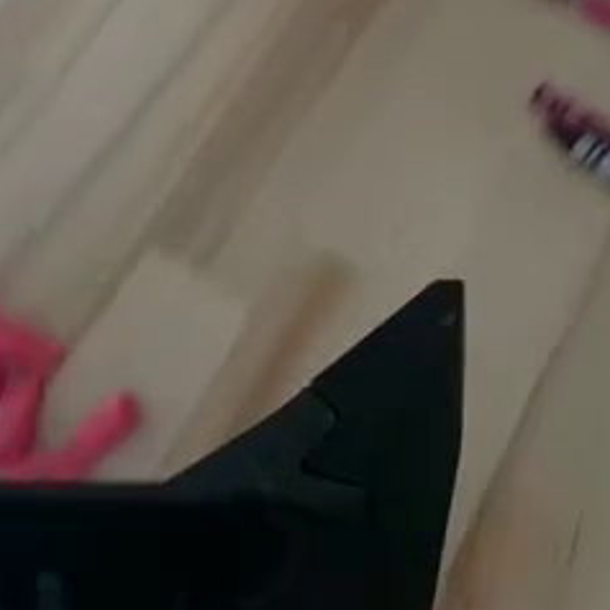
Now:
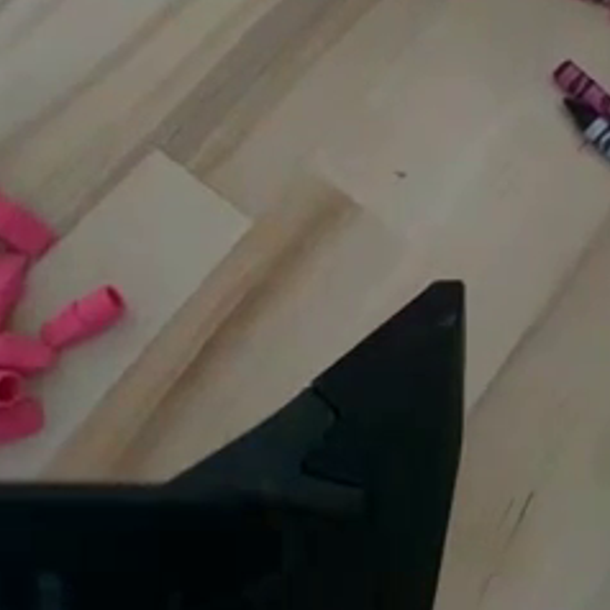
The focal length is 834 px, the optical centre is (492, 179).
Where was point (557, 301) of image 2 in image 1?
[572, 328]
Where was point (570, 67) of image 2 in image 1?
[548, 88]
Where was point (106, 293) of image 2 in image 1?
[122, 399]
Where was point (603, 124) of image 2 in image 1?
[590, 140]
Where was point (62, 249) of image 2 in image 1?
[73, 364]
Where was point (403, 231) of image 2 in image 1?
[406, 286]
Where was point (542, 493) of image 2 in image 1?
[589, 526]
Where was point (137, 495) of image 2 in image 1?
on the gripper
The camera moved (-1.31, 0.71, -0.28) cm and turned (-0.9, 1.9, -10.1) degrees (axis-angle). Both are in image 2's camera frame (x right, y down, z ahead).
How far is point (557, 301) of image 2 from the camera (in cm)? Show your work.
In image 1: (572, 328)
Lens distortion: small
Corrected for the turn = (572, 328) rotated by (0.9, -1.9, 10.1) degrees = (518, 324)
Parallax in x = 518 - 557 = -39 px
Pixels from centre = 518 - 492 = 26 px
Depth = (focal length * move right - pixels from centre * move ahead) / parallax = (834 * (-1.31) - 26 * (-0.28)) / (-39) = (-1092.54 - (-7.28)) / (-39) = -1085.26 / (-39) = 27.8 cm
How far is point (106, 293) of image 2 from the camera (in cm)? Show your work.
In image 1: (122, 399)
Lens distortion: small
Corrected for the turn = (122, 399) rotated by (0.9, -1.9, 10.1) degrees = (57, 317)
Parallax in x = 57 - 106 = -49 px
Pixels from centre = 57 - 492 = -435 px
Depth = (focal length * move right - pixels from centre * move ahead) / parallax = (834 * (-1.31) - (-435) * (-0.28)) / (-49) = (-1092.54 - 121.8) / (-49) = -1214.34 / (-49) = 24.8 cm
